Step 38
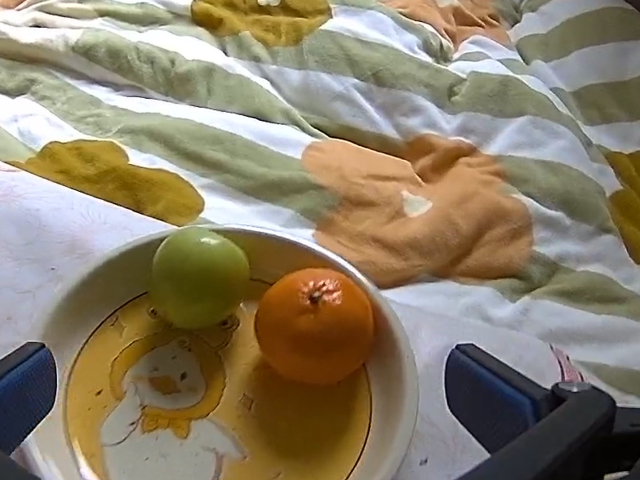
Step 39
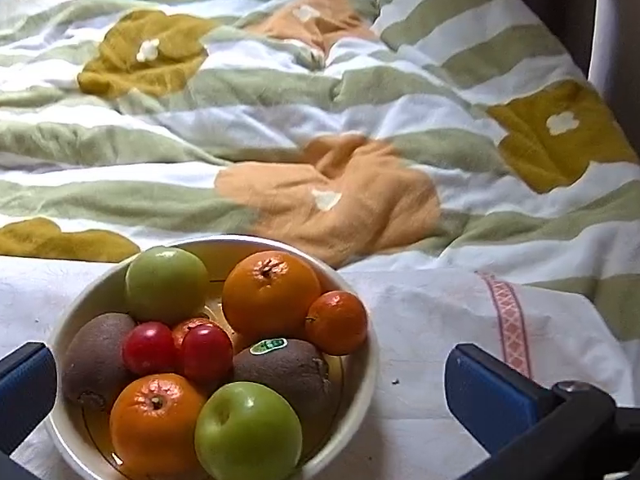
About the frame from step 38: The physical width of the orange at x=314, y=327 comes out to 6.0 centimeters.
